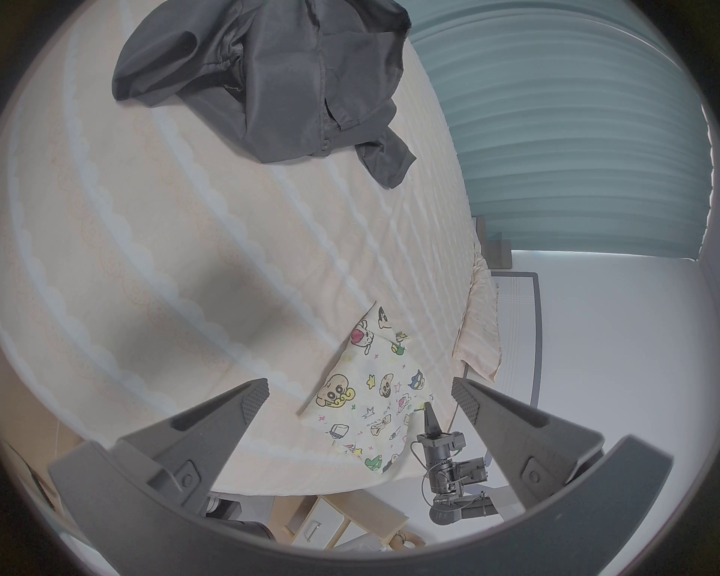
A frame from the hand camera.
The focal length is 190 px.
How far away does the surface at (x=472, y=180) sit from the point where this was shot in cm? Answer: 120.0
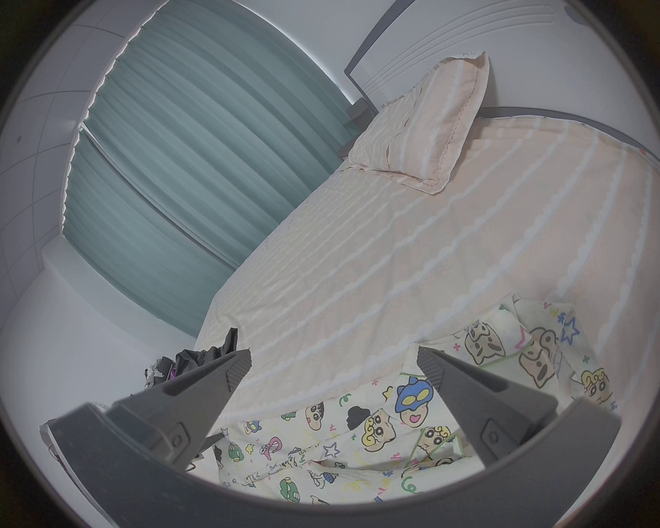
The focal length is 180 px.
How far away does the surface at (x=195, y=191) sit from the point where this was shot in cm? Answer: 121.7
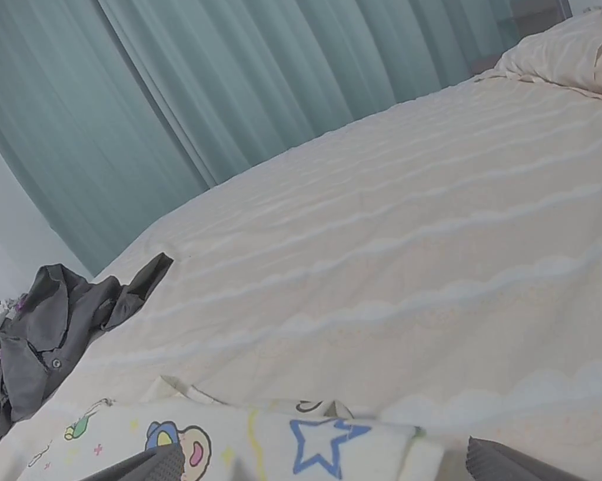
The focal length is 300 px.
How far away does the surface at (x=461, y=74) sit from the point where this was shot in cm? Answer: 121.4
